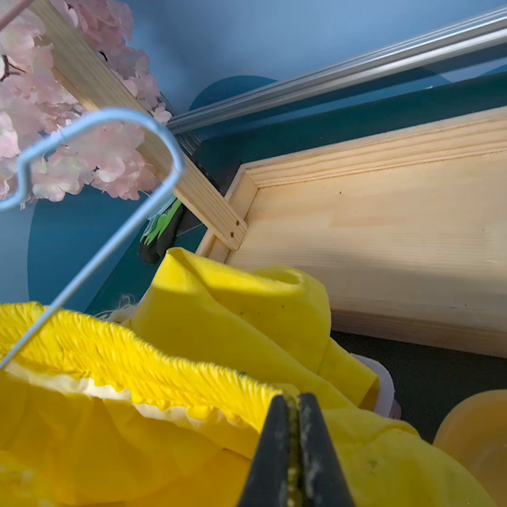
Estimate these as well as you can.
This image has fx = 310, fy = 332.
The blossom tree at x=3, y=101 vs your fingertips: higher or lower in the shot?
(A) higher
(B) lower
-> A
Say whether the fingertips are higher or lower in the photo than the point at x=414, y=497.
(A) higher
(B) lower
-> A
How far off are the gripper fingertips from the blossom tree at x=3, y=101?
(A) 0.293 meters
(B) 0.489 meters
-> A
